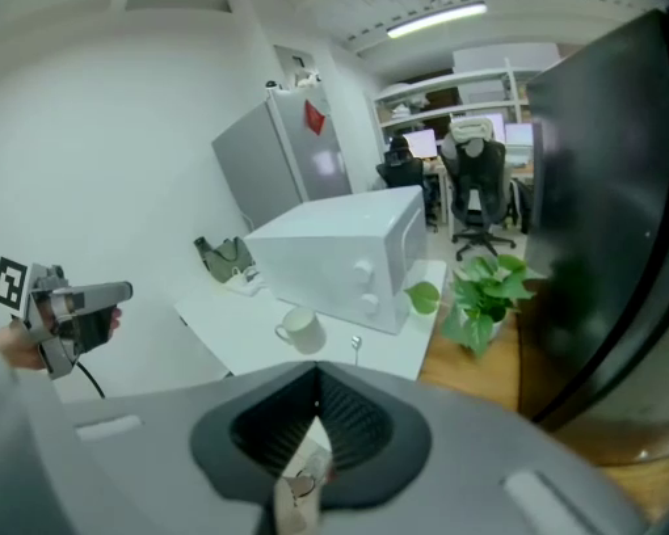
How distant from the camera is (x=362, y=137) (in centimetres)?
227.9

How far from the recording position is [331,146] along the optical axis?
1.012m

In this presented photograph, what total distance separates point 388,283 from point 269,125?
2.750 feet

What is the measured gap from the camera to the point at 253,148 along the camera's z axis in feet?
2.706

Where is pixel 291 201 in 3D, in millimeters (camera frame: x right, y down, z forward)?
(-203, -322, 913)

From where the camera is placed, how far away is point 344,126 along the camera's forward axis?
6.403ft

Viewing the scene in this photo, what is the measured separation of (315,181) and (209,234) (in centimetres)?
69.0

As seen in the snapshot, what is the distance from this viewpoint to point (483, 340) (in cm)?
29.2

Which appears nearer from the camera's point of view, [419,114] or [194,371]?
[194,371]

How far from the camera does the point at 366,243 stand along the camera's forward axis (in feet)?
1.056

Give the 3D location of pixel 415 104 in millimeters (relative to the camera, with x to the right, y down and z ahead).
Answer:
(1395, -2703, 2655)

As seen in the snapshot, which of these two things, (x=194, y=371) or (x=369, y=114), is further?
(x=369, y=114)

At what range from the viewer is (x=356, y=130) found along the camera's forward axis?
7.038 ft

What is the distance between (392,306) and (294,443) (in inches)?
12.57

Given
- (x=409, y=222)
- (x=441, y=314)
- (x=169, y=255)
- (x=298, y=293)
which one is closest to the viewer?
(x=409, y=222)

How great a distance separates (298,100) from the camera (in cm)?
76.4

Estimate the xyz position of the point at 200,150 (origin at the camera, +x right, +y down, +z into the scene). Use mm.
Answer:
(-765, -690, 895)

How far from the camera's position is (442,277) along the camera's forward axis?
0.555 m

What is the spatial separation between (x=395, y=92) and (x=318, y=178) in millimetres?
2645

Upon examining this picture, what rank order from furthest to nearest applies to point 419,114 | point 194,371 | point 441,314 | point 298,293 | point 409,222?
point 419,114, point 194,371, point 298,293, point 441,314, point 409,222

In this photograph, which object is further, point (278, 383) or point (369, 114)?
point (369, 114)

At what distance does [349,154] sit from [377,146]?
33.47 inches

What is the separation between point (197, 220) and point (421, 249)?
3.692 feet
